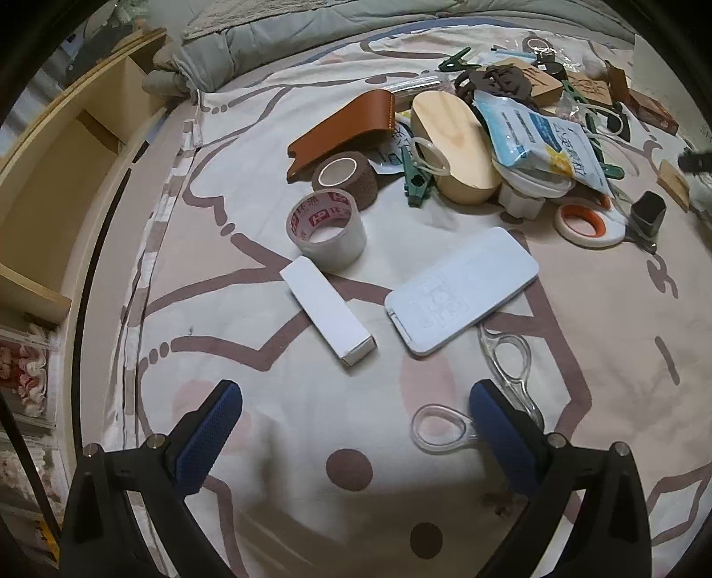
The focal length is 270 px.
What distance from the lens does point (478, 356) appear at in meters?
0.122

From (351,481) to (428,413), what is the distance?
0.051 meters

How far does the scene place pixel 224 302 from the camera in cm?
17.1

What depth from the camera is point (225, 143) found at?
261 millimetres

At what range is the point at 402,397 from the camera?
0.127 m

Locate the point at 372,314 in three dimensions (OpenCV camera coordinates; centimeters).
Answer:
(1.0, 0.5, 14.8)

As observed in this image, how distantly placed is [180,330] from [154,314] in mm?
41

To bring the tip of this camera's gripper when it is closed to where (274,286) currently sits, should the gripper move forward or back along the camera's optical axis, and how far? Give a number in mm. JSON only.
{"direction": "forward", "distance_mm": 37}

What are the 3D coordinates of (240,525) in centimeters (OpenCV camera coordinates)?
(-6.7, 13.0, 11.2)

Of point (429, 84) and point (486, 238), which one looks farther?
point (429, 84)

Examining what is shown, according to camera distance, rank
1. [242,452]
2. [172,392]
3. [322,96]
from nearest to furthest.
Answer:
[242,452] < [172,392] < [322,96]

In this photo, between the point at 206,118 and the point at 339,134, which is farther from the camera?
the point at 206,118

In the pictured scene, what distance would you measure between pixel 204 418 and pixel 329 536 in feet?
0.302

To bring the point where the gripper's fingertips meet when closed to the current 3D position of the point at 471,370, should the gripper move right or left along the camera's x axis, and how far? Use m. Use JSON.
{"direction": "right", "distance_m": 0.057}

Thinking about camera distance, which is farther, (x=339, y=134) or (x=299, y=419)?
(x=339, y=134)

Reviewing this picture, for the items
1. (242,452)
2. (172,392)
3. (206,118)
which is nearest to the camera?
(242,452)

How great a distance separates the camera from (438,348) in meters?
0.130

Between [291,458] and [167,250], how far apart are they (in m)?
0.207

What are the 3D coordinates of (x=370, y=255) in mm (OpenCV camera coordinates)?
(10, -30, 163)

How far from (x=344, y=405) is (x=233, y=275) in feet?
0.381

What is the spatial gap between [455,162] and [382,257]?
0.243ft

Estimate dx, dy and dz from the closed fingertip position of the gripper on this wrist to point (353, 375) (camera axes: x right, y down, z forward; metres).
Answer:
(0.000, 0.001, 0.007)

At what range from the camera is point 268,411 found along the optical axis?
139 mm

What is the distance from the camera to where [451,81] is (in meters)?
0.169

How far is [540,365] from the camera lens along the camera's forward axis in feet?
0.358

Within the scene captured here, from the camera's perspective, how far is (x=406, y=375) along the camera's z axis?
5.12 inches

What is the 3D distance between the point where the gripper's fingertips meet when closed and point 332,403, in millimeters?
19
